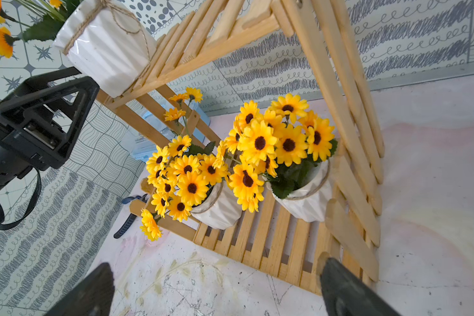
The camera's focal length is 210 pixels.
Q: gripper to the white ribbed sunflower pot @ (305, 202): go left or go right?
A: right
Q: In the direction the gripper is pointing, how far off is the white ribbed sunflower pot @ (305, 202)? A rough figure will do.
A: approximately 6 in
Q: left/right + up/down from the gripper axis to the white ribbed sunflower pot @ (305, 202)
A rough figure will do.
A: 4 in to the right, 3 in down
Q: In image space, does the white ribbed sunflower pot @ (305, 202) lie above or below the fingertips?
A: above
